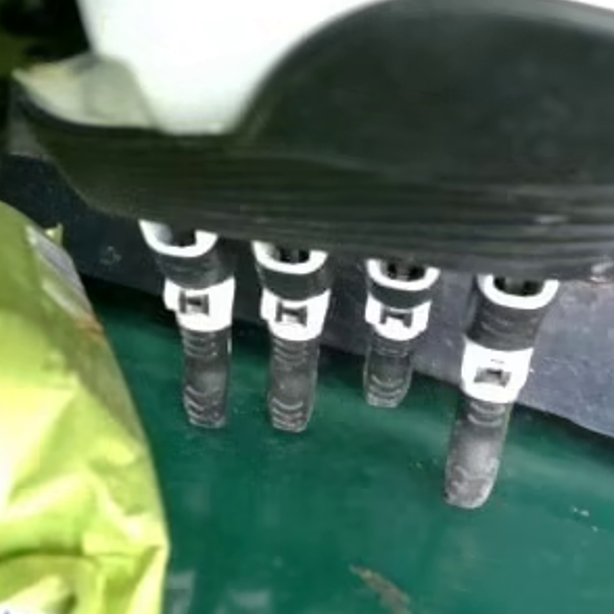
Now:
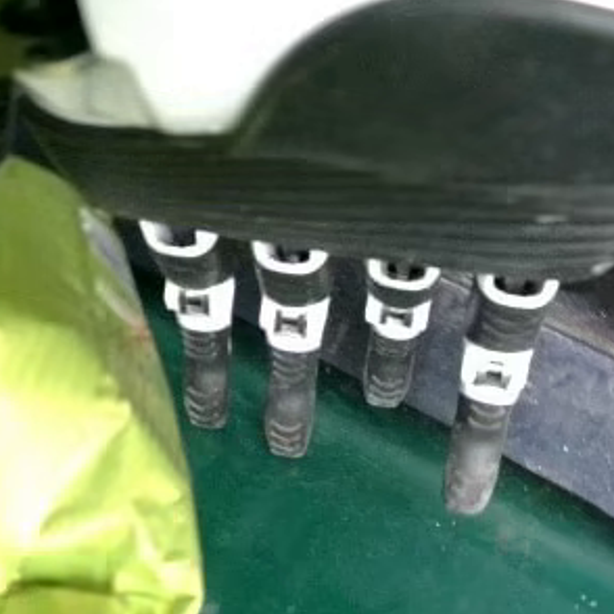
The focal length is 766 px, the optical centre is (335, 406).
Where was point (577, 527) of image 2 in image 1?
[556, 445]
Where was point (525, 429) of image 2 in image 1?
hidden
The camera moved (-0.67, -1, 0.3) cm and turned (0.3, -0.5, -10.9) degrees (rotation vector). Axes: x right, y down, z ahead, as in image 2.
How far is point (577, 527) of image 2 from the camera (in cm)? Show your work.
In image 1: (556, 445)
Lens distortion: too large to triangulate
Depth by eye ≈ 20.0 cm
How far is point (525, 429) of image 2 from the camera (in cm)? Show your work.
In image 1: hidden, so can't triangulate
Depth by eye ≈ 21.1 cm
